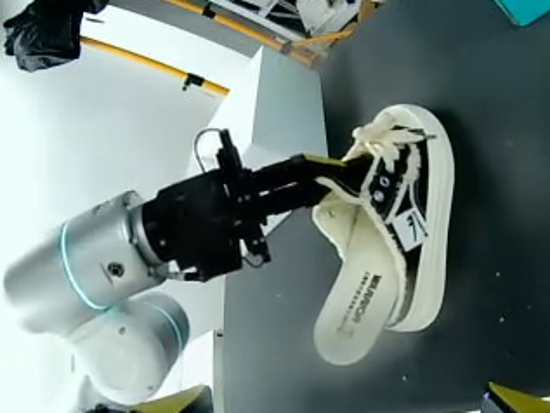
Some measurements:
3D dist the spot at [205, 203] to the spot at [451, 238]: 238 millimeters
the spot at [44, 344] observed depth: 1223 millimeters
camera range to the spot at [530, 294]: 240 millimeters
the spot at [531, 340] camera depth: 224 millimeters
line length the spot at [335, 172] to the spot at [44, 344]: 1465 millimeters
